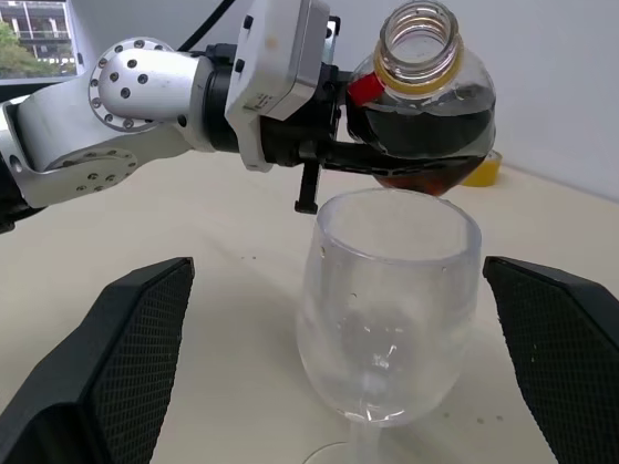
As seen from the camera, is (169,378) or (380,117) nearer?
(169,378)

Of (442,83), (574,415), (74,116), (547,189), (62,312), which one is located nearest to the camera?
(574,415)

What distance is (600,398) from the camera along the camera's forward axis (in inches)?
2.64

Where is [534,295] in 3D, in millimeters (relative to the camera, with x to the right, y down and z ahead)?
(43, 12, 86)

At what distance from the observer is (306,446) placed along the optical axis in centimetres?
26.4

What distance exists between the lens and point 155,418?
0.252ft

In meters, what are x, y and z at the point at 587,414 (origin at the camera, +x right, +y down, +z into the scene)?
(0.044, 0.029, 0.070)

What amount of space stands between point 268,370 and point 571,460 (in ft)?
0.85

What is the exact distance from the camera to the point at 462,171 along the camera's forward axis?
224mm

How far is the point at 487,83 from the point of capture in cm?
18.5

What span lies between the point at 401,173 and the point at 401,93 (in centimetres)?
5.9

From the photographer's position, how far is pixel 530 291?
0.09m

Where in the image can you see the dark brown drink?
(433,135)

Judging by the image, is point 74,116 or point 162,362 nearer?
point 162,362

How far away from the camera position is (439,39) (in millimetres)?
168

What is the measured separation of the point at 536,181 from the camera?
2.223ft

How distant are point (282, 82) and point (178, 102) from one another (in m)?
0.08

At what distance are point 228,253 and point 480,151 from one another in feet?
0.96
